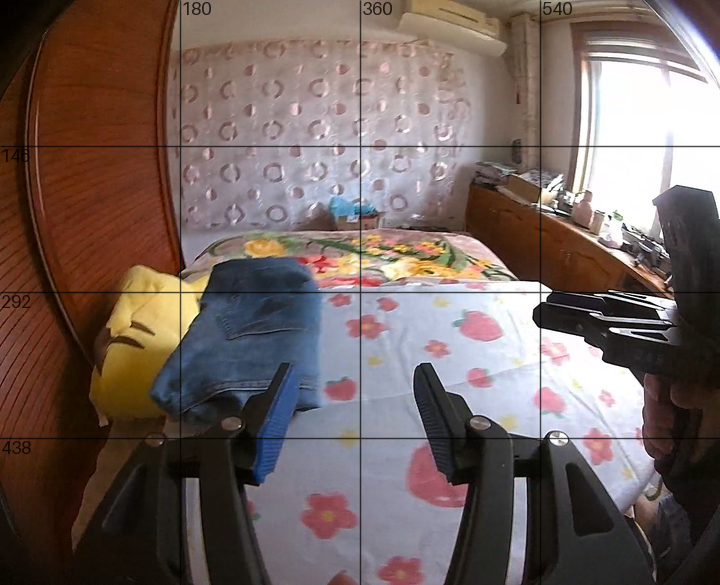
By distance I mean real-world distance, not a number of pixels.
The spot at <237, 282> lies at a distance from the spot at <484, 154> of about 92.8 inches.
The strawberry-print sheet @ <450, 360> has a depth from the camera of 13.2 inches.
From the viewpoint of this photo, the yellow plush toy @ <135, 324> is 16.9 inches away.
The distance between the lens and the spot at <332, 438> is 9.4 inches.
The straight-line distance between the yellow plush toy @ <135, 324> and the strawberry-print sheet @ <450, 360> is 22.9 inches.
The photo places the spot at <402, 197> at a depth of 80.5 inches.
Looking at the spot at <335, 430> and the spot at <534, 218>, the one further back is the spot at <534, 218>.
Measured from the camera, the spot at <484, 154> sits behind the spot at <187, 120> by 22.6 inches.
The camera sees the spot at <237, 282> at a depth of 14.9 inches.
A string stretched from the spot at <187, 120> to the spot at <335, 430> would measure 84.7 inches.
